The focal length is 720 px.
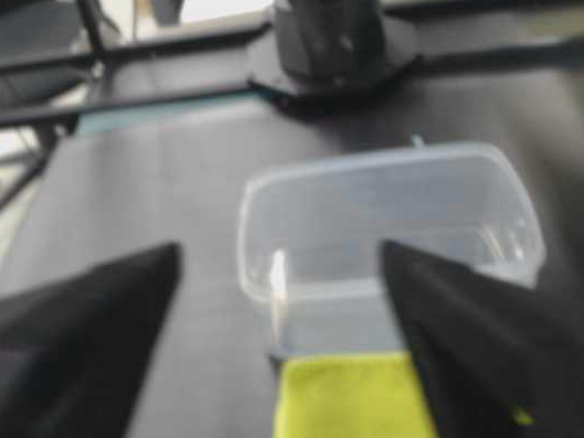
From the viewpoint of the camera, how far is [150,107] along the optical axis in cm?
71.3

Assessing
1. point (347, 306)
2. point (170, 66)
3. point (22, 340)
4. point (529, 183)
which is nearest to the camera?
point (22, 340)

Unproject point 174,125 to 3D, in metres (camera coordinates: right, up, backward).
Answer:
(-0.109, 0.087, -0.665)

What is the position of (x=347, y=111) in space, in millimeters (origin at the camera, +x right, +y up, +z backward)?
(50, 97, -654)

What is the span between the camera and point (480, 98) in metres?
0.645

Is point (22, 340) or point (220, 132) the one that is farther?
point (220, 132)

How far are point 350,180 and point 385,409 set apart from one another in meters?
0.156

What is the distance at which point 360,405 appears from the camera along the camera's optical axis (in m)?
0.386

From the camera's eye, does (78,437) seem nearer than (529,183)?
Yes

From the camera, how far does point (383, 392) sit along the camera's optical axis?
388mm

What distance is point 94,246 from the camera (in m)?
0.539

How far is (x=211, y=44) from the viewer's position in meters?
0.799

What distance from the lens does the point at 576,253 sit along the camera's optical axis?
0.485 meters

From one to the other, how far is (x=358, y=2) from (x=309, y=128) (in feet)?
0.383

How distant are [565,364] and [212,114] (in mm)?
615

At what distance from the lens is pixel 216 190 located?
585 millimetres

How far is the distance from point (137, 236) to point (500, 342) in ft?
1.561

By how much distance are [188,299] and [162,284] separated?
1.159ft

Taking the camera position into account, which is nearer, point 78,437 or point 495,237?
point 78,437

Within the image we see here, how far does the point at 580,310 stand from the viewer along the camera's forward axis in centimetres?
9.9

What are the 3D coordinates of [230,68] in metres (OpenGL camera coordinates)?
(-0.065, 0.158, -0.754)

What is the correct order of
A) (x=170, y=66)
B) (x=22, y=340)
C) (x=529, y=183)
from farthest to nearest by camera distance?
(x=170, y=66), (x=529, y=183), (x=22, y=340)

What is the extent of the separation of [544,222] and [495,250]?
52mm
